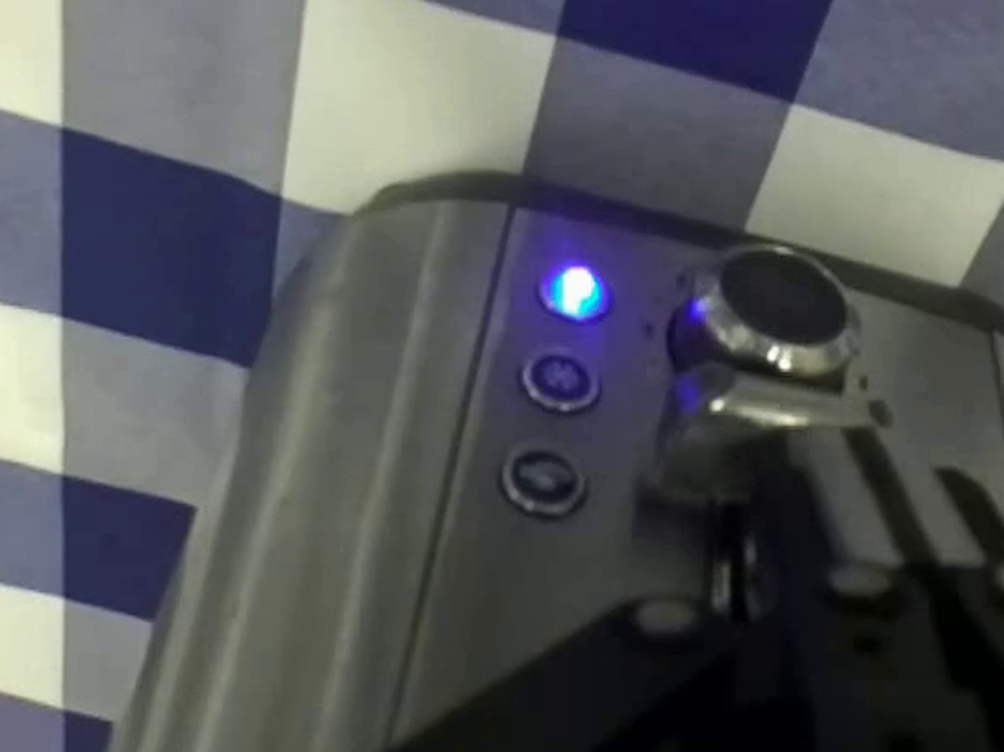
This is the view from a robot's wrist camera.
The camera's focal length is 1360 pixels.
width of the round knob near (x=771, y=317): 2.4 centimetres.
